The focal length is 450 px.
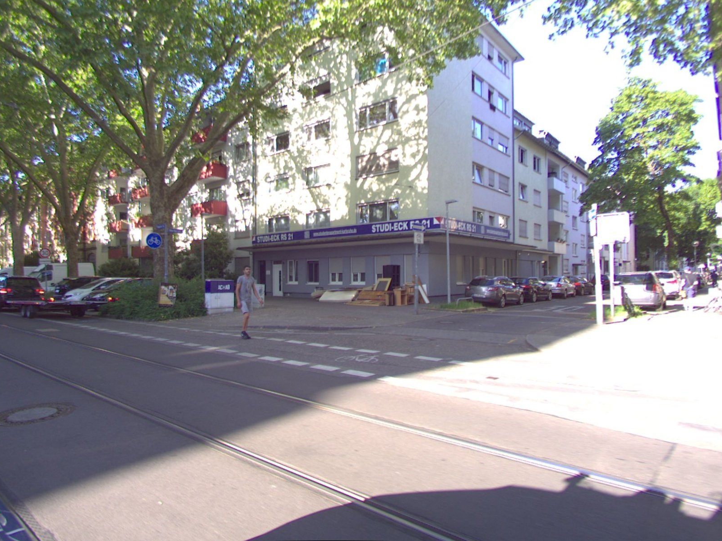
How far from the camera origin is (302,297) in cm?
2906

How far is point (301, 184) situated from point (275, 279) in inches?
258

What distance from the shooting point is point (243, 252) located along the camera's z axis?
3308 centimetres

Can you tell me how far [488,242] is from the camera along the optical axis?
86.1 ft

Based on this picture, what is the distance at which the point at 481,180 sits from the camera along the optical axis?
29.7 meters

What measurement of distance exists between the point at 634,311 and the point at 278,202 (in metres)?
22.0

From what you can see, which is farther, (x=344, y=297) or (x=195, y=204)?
(x=195, y=204)

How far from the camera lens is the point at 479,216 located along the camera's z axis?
29722mm

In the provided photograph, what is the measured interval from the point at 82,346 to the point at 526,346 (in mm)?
9638

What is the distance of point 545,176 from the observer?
131ft

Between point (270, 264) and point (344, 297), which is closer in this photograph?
point (344, 297)

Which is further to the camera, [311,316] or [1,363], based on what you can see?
[311,316]

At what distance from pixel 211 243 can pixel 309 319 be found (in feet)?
55.5

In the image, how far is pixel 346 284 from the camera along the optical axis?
26.7m

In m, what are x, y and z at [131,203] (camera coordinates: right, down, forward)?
(-23.60, -6.73, 44.94)

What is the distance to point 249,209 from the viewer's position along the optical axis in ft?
108

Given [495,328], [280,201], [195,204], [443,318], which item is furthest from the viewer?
[195,204]

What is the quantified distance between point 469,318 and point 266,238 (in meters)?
17.0

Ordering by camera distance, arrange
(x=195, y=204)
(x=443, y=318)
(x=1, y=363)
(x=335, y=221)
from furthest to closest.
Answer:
(x=195, y=204) > (x=335, y=221) > (x=443, y=318) > (x=1, y=363)

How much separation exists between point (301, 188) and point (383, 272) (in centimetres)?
855

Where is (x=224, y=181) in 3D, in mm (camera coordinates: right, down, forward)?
(-10675, -6818, 34628)

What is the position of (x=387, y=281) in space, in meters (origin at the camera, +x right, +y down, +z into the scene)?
(1.36, 0.54, 23.93)

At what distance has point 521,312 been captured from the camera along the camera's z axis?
19.4 meters
